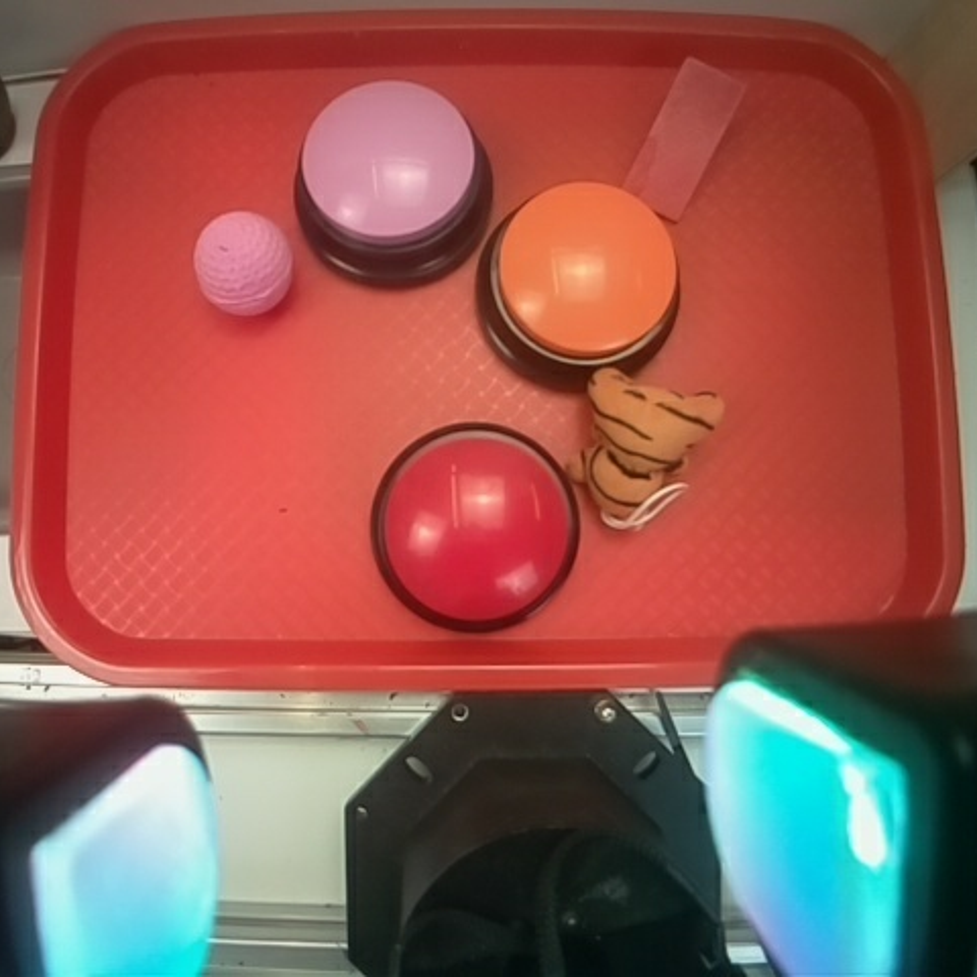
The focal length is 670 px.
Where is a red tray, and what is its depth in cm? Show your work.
Pixel: (94, 550)
Edges: (21, 352), (949, 352)
Apparent size = 949 - 21 = 928 px
Actual size ≈ 40.8 cm
Distance from the camera = focal length * actual size / apparent size = 670 * 40.8 / 928 = 29.5 cm
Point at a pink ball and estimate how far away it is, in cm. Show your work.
Pixel: (243, 265)
Edges: (243, 212), (243, 316)
Apparent size = 316 - 212 = 104 px
Actual size ≈ 4.1 cm
Distance from the camera = focal length * actual size / apparent size = 670 * 4.1 / 104 = 26.4 cm
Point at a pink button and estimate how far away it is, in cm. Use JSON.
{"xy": [391, 171], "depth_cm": 26.3}
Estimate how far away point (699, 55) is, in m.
0.303
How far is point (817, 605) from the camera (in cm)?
29.5
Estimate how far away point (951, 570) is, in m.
0.286
